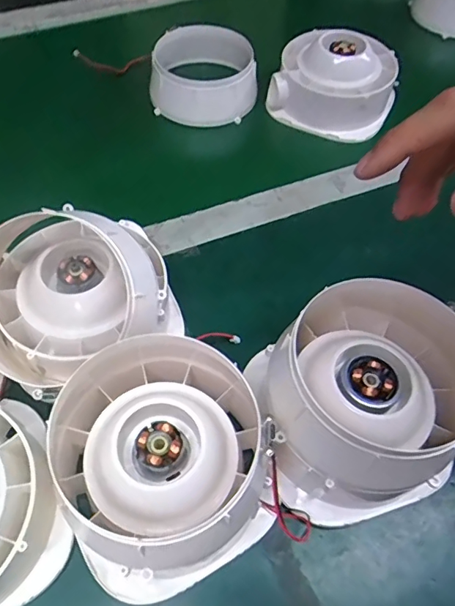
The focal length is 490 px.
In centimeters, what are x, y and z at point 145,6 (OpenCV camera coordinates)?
(-11.8, -42.5, 70.5)

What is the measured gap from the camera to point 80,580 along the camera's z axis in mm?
298

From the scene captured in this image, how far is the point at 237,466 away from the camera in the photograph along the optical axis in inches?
11.77

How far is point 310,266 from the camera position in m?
0.446

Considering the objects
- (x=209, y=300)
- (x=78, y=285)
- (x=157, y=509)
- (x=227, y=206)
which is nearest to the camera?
(x=157, y=509)

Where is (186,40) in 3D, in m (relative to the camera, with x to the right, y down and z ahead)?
(-0.051, -0.323, 0.605)

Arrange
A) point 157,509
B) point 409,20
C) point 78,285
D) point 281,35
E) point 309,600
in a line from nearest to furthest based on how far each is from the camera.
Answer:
point 157,509 < point 309,600 < point 78,285 < point 409,20 < point 281,35

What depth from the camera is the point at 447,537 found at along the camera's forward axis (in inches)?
12.79

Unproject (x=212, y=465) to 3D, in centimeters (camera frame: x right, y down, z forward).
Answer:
(-0.9, 9.8, 29.3)

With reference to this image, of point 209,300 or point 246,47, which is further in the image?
point 246,47

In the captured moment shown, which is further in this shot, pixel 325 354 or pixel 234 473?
pixel 325 354

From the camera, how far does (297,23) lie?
0.853 metres

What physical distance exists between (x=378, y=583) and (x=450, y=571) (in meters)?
0.048

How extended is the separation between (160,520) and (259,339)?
17.1 centimetres

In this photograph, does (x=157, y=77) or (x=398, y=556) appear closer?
(x=398, y=556)

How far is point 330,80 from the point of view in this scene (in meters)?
0.536

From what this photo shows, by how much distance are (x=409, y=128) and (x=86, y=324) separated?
9.50 inches

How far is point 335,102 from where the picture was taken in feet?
1.740

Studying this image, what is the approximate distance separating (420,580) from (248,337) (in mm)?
204

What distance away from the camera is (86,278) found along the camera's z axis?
34.9cm

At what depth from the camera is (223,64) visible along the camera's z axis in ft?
1.997

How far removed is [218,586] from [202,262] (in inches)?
10.16

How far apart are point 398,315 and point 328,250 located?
11.5cm
